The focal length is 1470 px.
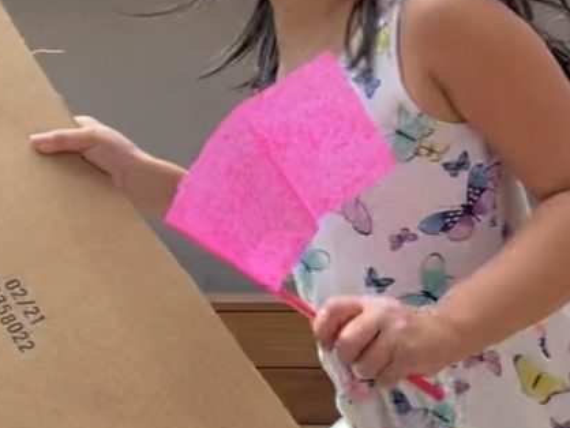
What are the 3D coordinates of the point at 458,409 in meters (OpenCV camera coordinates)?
(0.13, 0.15, 1.12)

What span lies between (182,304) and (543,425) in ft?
1.11

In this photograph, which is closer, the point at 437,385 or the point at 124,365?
the point at 124,365

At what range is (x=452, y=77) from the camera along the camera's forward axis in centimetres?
106

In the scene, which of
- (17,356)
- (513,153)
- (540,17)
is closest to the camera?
(17,356)

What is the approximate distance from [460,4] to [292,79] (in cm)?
18

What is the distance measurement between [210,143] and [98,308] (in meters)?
0.13

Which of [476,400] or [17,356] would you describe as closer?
[17,356]

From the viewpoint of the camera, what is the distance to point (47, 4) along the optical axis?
348 cm

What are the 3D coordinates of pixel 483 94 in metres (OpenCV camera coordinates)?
(0.14, -0.08, 1.05)

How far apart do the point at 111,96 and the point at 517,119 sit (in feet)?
8.33

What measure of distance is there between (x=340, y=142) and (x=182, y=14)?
103 inches

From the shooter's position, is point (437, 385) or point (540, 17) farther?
point (540, 17)

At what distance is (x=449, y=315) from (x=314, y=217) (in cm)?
13

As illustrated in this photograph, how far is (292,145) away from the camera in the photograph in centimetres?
92

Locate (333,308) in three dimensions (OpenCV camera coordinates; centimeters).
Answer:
(3, 6, 94)

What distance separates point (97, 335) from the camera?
0.89 meters

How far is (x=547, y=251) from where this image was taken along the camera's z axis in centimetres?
102

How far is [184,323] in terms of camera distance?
36.2 inches

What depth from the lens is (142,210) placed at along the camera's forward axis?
3.77 ft

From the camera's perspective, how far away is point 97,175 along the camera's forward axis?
37.5 inches

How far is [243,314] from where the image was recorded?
3193mm

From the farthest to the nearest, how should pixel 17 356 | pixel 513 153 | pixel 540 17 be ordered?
pixel 540 17
pixel 513 153
pixel 17 356
